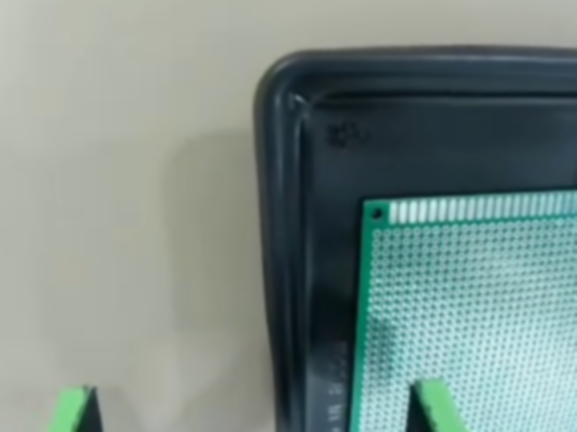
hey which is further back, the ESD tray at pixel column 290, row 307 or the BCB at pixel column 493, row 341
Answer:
Probably the BCB.
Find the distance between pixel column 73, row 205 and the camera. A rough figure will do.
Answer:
It's 14 centimetres away.
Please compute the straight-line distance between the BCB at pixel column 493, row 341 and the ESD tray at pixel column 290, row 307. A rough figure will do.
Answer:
It's about 8 centimetres.
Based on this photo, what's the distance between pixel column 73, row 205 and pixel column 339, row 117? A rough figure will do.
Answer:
Estimated: 6 centimetres.
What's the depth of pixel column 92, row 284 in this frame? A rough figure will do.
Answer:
15 centimetres or so.
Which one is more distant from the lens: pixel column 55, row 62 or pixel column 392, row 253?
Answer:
It's pixel column 392, row 253.
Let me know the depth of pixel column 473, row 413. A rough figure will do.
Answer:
Pixel column 473, row 413 sits about 18 centimetres away.
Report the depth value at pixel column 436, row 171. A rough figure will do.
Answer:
Its depth is about 15 centimetres.
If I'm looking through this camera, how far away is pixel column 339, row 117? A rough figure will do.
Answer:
Pixel column 339, row 117 sits about 14 centimetres away.
